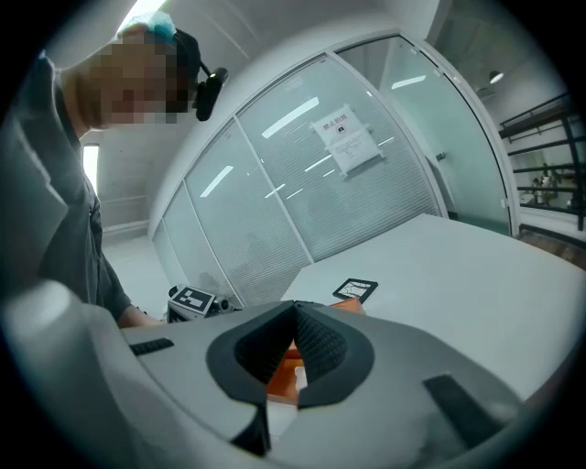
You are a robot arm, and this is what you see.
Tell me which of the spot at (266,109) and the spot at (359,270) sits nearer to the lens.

spot at (359,270)

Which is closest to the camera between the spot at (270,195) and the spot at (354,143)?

spot at (354,143)

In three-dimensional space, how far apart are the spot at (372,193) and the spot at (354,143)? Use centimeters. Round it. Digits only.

39

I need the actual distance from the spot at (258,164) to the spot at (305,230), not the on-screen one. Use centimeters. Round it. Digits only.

71

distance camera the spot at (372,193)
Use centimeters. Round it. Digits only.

89

